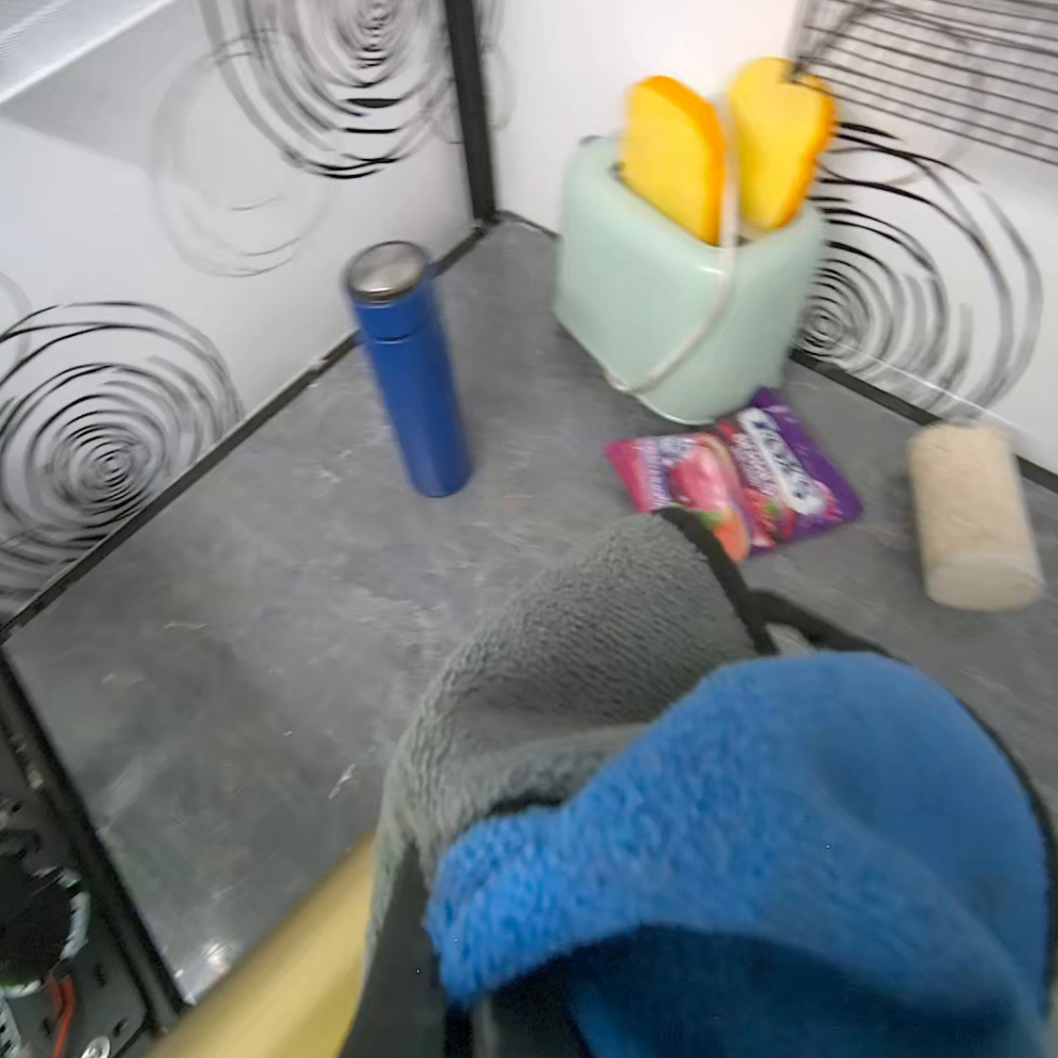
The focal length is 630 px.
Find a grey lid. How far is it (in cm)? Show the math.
Pixel: (388, 268)
Endpoints: (349, 289), (423, 252)
Apparent size = √((423 − 349)² + (289 − 252)²) = 83 px
Physical size ≈ 5.5 cm
Distance = focal length × physical size / apparent size = 630 × 5.5 / 83 = 41.7 cm
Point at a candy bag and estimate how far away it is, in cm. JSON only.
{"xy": [751, 476], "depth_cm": 51.6}
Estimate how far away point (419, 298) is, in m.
0.42
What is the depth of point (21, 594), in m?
0.66
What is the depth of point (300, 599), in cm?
56.4
